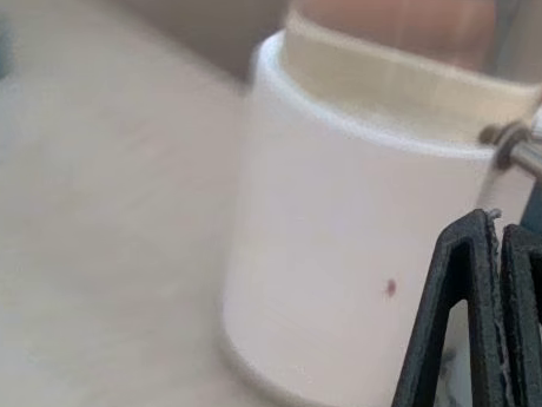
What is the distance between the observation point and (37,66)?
1140 mm

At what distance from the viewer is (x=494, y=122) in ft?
1.587

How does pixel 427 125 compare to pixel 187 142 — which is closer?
pixel 427 125

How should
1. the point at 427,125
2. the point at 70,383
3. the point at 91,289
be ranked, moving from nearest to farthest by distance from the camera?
1. the point at 427,125
2. the point at 70,383
3. the point at 91,289

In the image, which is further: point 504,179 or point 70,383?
point 70,383

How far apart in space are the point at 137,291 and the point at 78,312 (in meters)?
0.057

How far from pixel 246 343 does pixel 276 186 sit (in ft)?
0.483

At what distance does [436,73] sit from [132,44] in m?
0.871

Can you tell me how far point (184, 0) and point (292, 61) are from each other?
109.3cm

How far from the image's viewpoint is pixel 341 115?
19.91 inches

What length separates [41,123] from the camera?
99.3 centimetres

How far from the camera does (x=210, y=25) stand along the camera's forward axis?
164.1cm

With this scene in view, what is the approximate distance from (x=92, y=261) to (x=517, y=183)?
421 mm

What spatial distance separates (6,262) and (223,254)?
0.194 metres

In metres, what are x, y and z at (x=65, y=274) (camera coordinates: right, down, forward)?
(-0.179, 0.065, 0.731)

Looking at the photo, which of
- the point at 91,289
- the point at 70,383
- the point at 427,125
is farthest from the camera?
the point at 91,289

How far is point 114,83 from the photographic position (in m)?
1.130

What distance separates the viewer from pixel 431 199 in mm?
488

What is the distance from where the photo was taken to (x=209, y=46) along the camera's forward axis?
1657 millimetres

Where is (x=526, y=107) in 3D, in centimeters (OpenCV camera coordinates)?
(16.7, -6.4, 49.2)

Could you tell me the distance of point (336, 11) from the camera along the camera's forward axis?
49.4cm

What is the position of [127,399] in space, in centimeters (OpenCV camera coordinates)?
(-10.5, 14.8, 59.8)
